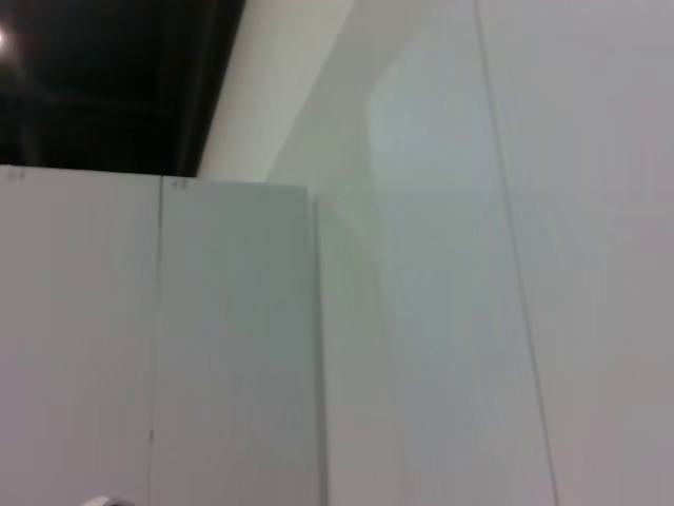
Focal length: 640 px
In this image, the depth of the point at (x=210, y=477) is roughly 4.1 feet.
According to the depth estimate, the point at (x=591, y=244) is 2.0 feet from the camera.
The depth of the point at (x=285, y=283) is 4.6 feet.
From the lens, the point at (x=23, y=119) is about 16.0 feet away.
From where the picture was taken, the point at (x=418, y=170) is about 3.0 feet away.
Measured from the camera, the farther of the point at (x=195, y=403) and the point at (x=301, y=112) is the point at (x=301, y=112).
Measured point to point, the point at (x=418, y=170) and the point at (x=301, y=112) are 2.2 feet apart.
